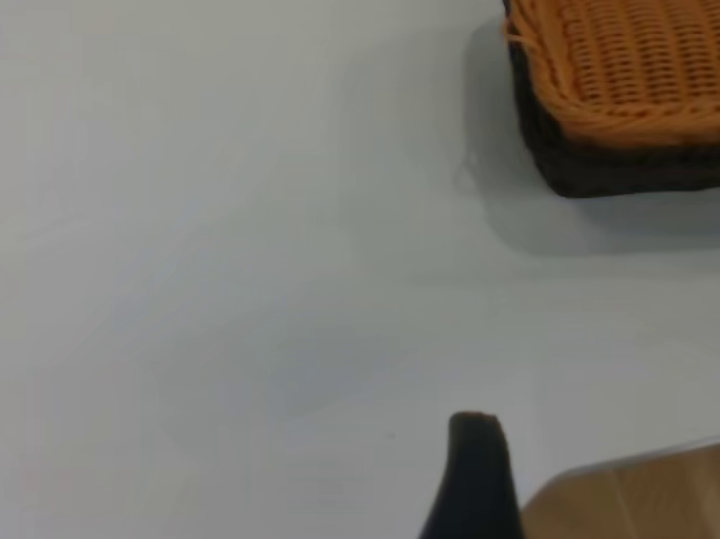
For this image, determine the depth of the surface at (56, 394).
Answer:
49.8 cm
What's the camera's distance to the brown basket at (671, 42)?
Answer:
53.1 cm
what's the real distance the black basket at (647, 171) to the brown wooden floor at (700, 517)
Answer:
94.1 cm
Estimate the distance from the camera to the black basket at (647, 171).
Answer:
47.3 cm
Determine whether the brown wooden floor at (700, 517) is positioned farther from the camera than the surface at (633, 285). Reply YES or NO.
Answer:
YES
